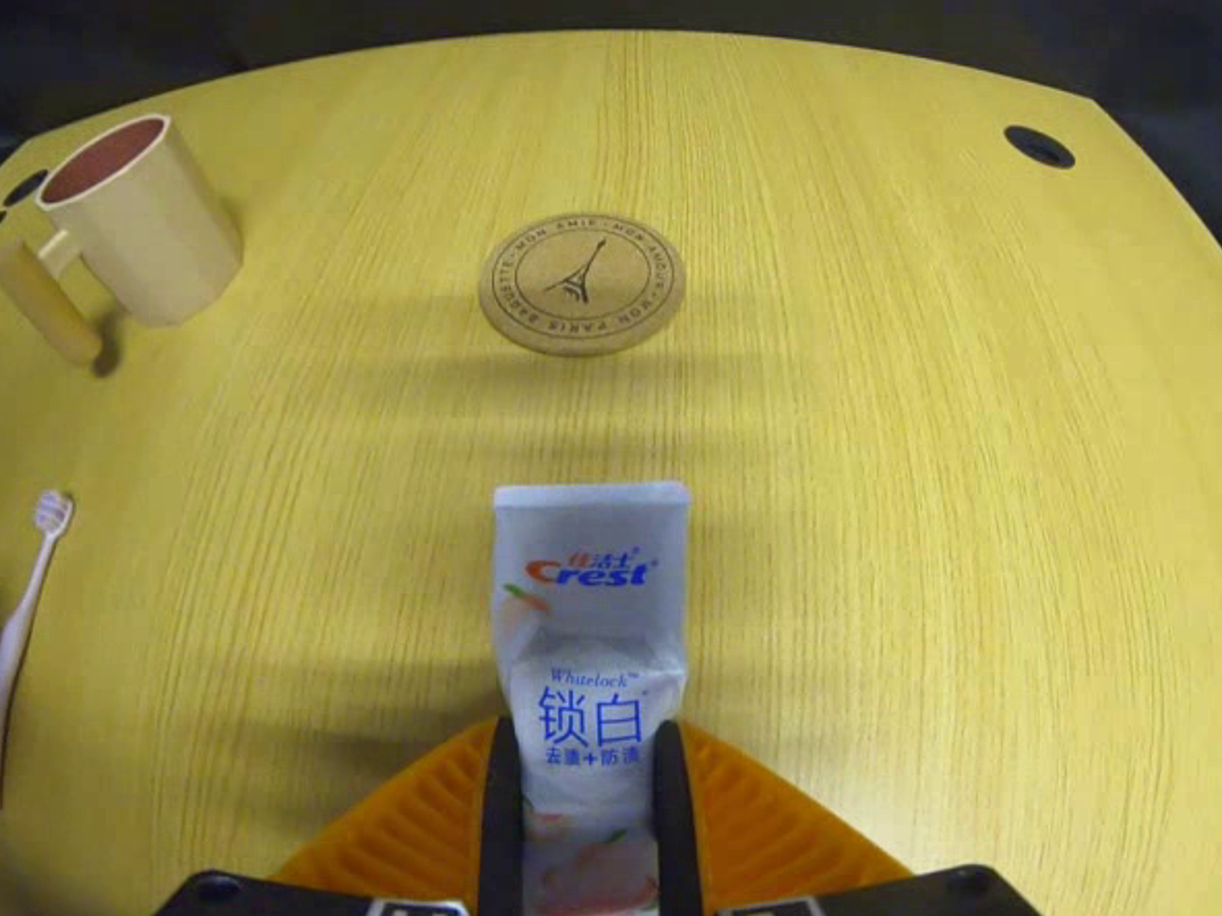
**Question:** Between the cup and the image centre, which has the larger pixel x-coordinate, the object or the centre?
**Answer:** the centre

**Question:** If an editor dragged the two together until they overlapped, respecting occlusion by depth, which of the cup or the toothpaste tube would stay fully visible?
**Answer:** the toothpaste tube

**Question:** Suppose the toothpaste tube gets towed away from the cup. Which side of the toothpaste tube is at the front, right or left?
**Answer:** right

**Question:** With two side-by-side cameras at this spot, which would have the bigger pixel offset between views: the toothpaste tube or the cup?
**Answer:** the toothpaste tube

